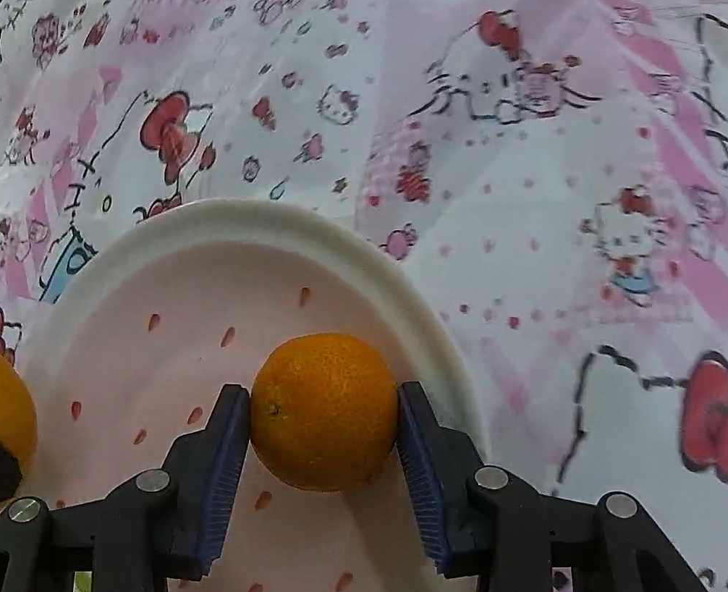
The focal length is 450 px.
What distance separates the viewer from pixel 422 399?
11.1 cm

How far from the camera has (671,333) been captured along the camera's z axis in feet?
0.354

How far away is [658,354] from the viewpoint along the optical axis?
0.108 meters

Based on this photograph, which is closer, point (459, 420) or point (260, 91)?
point (459, 420)

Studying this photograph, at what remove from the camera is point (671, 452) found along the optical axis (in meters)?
0.097

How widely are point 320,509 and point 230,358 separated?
0.216 feet

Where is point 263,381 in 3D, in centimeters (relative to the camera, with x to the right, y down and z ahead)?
(-2.7, 2.3, 11.8)

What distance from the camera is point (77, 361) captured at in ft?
0.554

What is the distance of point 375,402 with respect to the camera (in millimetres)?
111

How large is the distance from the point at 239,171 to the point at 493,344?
12.4 centimetres

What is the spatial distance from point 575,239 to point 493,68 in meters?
0.079

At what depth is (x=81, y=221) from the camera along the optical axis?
0.204m

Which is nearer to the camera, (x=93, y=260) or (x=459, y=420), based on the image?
(x=459, y=420)

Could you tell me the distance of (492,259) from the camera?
14.2 cm

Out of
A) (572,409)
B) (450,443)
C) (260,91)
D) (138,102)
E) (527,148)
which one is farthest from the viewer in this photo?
(138,102)

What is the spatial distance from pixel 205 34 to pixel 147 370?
0.202 meters

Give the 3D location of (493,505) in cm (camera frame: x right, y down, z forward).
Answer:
(2.4, 3.8, 7.2)

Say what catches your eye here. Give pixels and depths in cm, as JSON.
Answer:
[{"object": "small mandarin", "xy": [324, 410], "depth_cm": 10.8}]
